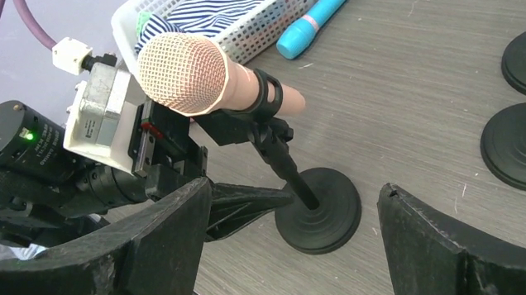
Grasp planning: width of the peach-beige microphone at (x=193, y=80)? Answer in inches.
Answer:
Best guess: 1.7 in.
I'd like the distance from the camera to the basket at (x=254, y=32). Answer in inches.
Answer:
Roughly 22.6 in.
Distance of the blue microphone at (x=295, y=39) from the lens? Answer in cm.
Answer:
Around 57.3 cm.
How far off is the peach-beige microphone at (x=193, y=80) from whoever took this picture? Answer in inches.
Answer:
It's 7.5 in away.
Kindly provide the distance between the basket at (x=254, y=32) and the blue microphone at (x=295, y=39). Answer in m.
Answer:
0.067 m
